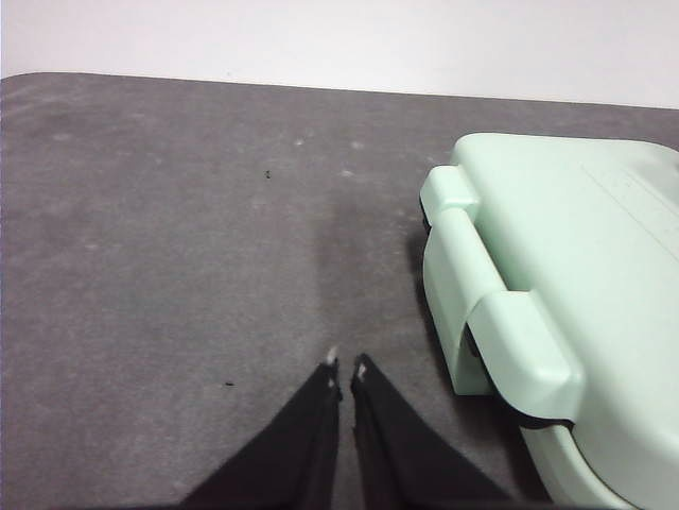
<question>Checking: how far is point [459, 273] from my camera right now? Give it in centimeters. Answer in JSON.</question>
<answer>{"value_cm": 24.2}</answer>
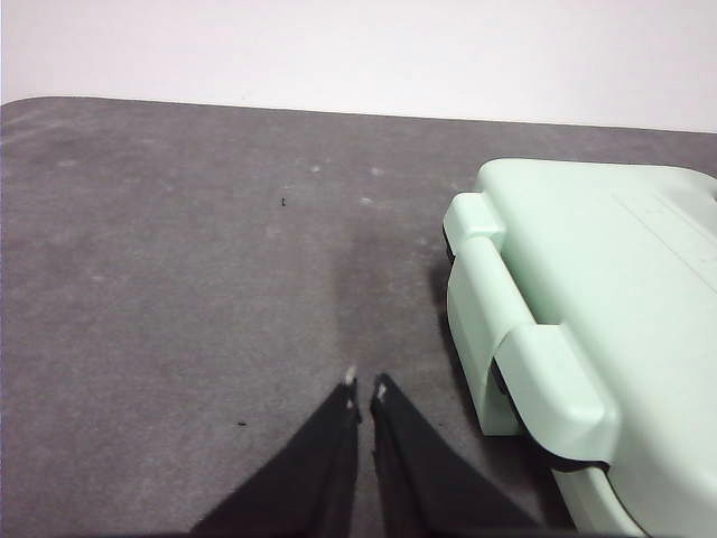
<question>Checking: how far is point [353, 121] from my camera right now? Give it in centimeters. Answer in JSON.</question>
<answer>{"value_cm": 67.1}</answer>
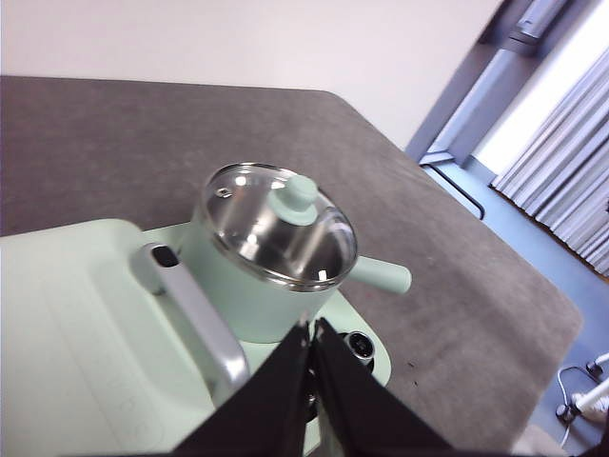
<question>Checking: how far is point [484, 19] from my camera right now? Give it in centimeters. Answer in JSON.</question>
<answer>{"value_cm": 148.8}</answer>
